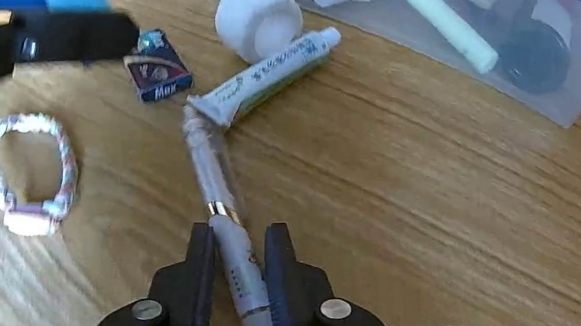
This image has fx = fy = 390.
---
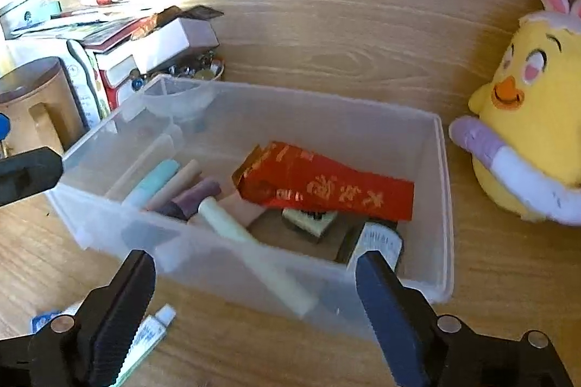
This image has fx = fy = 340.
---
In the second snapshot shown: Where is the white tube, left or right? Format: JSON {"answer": "left"}
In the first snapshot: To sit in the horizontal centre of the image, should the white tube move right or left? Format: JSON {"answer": "left"}
